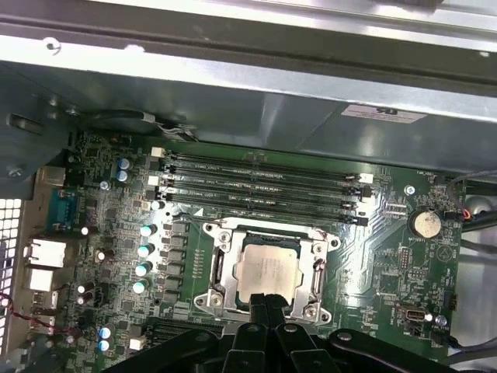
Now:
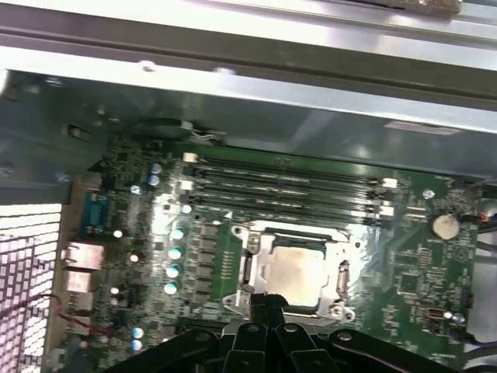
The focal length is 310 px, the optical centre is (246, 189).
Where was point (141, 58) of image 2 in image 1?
[45, 35]
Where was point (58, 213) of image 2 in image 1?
[18, 209]
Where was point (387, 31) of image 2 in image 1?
[369, 21]
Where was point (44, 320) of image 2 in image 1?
[3, 319]
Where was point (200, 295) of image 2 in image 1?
[170, 294]
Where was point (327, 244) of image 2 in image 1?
[301, 242]
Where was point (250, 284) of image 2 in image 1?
[221, 284]
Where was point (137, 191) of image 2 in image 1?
[106, 187]
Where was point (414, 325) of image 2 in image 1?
[394, 328]
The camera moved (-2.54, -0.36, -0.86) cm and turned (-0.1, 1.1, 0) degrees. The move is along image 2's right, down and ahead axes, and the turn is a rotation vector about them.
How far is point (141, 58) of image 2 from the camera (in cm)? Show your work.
Match in image 1: (45, 35)
Lens distortion: small
With the camera's turn undone = (45, 35) rotated by (0.1, -1.1, 0) degrees = (36, 32)
Shift in x = 36 - 141 = -105 px
Pixels from centre = 36 - 246 = -210 px
Depth = (focal length * move right - pixels from centre * move ahead) / shift = (310 * (-2.54) - (-210) * (-0.86)) / (-105) = (-787.4 - 180.6) / (-105) = -968 / (-105) = 9.2 cm
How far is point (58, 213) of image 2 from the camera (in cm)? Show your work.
Match in image 1: (18, 209)
Lens distortion: small
With the camera's turn undone = (18, 209) rotated by (0.1, -1.1, 0) degrees = (9, 209)
Shift in x = 9 - 58 = -49 px
Pixels from centre = 9 - 246 = -237 px
Depth = (focal length * move right - pixels from centre * move ahead) / shift = (310 * (-2.54) - (-237) * (-0.86)) / (-49) = (-787.4 - 203.82) / (-49) = -991.22 / (-49) = 20.2 cm
